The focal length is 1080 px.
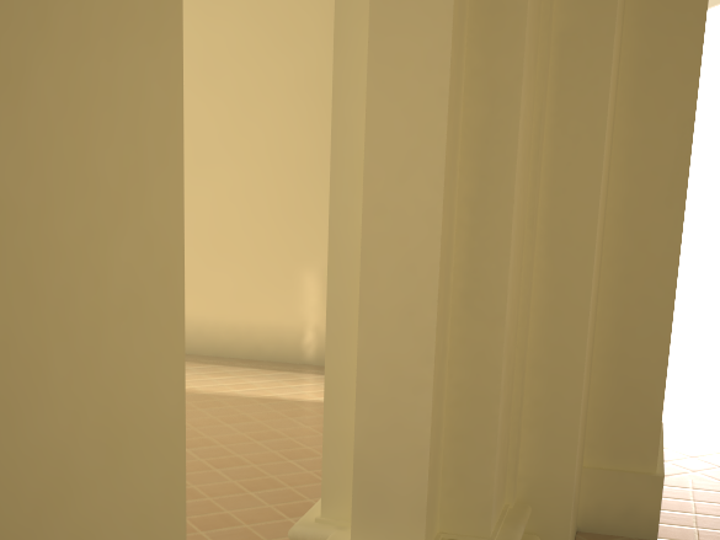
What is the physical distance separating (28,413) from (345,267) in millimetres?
4652

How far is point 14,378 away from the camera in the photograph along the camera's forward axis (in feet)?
1.51

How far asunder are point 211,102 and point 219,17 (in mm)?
850

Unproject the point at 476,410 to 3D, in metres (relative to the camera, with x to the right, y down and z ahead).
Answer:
(0.55, 0.66, 5.02)

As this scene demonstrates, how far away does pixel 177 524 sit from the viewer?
63cm

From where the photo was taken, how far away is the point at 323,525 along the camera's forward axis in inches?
205

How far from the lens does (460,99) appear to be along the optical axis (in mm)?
4859

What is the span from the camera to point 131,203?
562mm

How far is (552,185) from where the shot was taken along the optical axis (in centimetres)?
560

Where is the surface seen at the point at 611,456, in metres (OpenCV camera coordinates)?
(1.57, 1.16, 6.62)

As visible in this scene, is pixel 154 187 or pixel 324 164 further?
pixel 324 164

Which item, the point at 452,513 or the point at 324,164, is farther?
the point at 324,164

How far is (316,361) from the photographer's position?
11.8m

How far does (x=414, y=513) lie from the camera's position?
4780mm

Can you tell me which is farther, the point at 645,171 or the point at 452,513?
the point at 645,171

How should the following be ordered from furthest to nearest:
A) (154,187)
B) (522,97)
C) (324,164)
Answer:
1. (324,164)
2. (522,97)
3. (154,187)

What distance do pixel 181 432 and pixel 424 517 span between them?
14.0 ft

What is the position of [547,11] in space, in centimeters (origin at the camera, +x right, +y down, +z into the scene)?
(89, -120, 533)

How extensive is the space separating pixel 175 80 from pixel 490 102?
4375mm

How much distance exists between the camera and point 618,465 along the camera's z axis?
6.62 metres

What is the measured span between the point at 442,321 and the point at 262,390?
5.88m

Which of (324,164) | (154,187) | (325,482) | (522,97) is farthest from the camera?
(324,164)

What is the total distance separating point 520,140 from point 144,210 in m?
4.46
